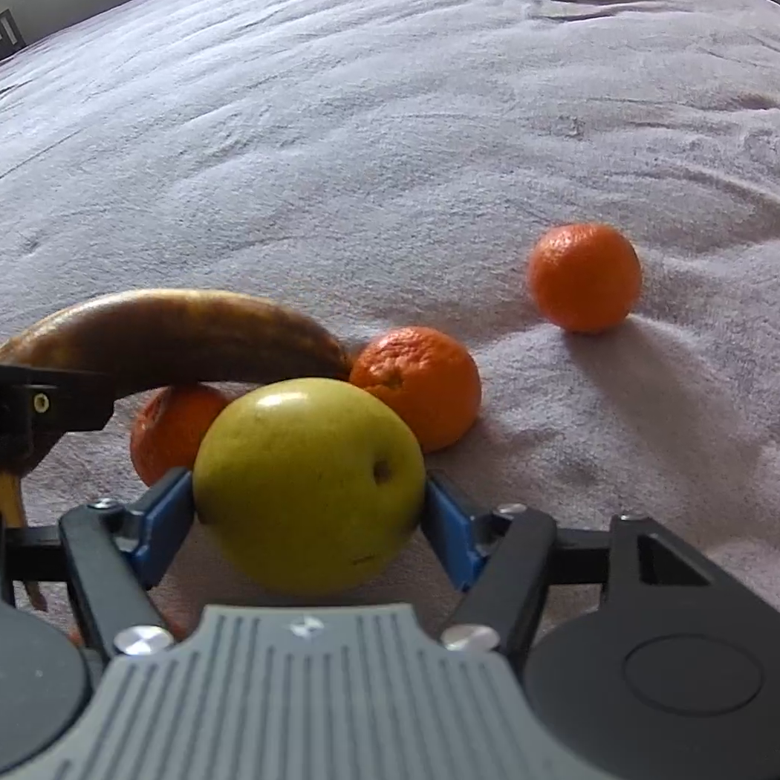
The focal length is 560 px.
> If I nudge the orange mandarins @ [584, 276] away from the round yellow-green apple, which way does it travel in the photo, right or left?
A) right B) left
A)
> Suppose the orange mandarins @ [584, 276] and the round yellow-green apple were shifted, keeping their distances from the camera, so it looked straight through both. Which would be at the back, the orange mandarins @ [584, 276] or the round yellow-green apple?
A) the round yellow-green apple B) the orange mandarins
B)
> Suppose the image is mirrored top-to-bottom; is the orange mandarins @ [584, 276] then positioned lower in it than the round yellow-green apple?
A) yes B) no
A)
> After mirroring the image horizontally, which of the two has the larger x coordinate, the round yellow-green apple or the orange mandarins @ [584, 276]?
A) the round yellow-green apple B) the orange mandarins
A)
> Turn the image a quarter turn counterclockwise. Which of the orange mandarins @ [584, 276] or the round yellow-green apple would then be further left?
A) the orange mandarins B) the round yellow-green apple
A)
